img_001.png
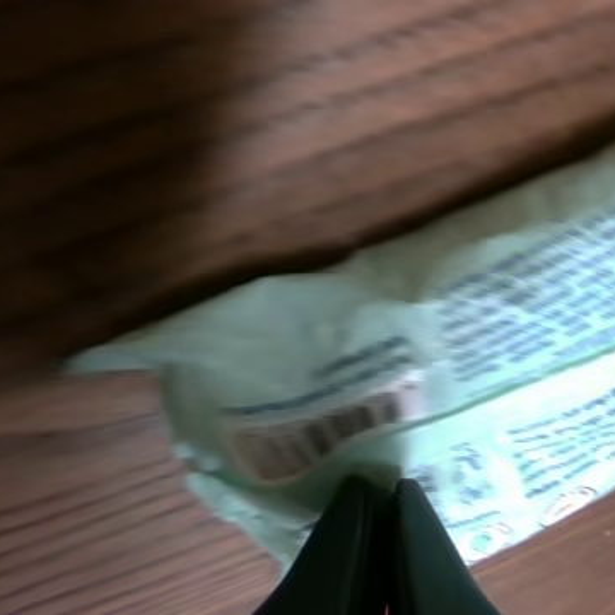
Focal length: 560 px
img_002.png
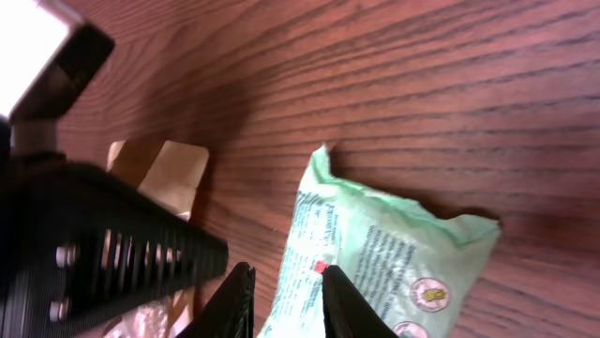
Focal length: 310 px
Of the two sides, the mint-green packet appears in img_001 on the right.
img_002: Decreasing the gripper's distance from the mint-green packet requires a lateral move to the right.
